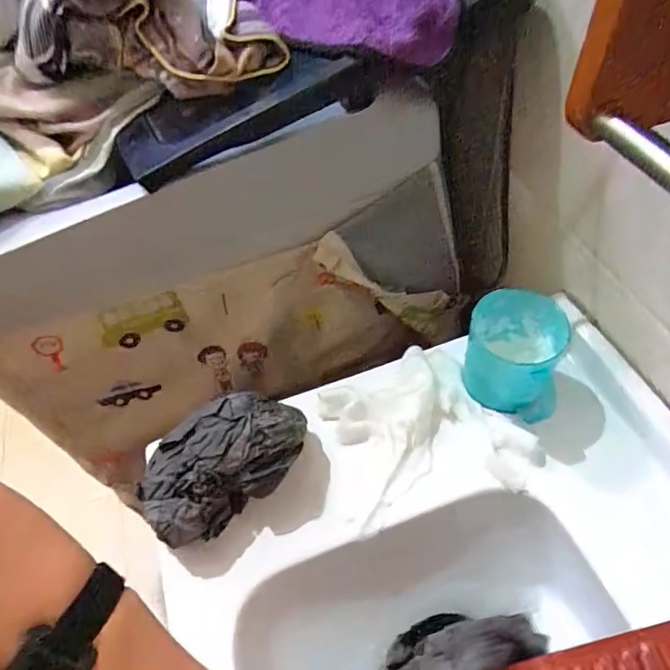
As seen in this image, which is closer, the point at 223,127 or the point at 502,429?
the point at 223,127

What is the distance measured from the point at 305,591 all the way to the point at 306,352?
0.268m

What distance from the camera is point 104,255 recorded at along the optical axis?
468mm

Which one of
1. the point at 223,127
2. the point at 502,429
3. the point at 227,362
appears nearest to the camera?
the point at 223,127

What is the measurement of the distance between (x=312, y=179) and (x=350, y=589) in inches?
15.15

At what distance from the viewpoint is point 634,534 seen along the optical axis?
42.6 cm

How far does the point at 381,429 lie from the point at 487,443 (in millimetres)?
99

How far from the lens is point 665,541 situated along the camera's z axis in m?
0.419

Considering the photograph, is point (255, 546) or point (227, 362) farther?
point (227, 362)

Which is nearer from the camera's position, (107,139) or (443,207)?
(107,139)

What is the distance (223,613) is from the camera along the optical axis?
0.408 meters

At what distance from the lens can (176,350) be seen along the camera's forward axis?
0.570 m

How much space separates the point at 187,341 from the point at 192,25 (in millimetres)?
305

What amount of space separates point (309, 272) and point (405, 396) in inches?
6.31

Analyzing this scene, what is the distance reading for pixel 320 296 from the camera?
56.4cm

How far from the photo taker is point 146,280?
49.5 centimetres

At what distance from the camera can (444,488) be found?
1.505 feet

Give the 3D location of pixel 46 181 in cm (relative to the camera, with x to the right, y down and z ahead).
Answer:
(-26.4, -14.0, 46.9)

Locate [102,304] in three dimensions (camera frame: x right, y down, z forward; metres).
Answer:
(-0.226, -0.030, 0.499)

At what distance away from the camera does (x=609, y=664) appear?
34.2 centimetres

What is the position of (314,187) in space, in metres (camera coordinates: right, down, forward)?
(-0.020, -0.142, 0.496)

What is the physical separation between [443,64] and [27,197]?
391 millimetres

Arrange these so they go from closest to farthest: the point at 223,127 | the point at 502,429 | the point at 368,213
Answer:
the point at 223,127 < the point at 502,429 < the point at 368,213
